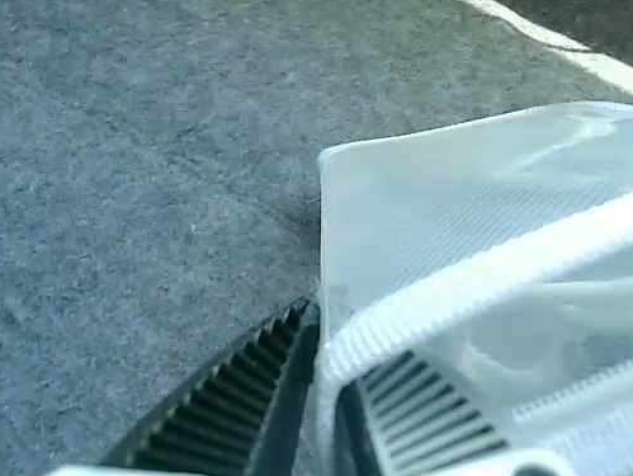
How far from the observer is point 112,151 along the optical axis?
12.82 inches

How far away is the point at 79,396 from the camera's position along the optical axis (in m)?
0.27

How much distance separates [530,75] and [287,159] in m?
0.17

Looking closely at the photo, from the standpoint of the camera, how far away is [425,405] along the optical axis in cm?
9.6

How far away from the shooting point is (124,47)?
1.162 ft

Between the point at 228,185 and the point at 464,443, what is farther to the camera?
the point at 228,185

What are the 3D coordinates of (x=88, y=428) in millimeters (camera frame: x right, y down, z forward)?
(-103, 86, 269)

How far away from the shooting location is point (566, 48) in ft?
1.19

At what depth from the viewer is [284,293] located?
0.29 m

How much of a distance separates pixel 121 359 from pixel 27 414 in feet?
0.15

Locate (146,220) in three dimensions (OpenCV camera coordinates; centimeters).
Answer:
(-9.0, -1.0, 31.0)

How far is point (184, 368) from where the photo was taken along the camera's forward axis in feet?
0.92

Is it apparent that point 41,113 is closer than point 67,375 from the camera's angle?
No

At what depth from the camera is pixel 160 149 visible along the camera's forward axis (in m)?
0.33

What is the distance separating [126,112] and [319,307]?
243 mm

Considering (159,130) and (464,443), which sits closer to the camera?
(464,443)

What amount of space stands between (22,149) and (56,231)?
5.6 cm
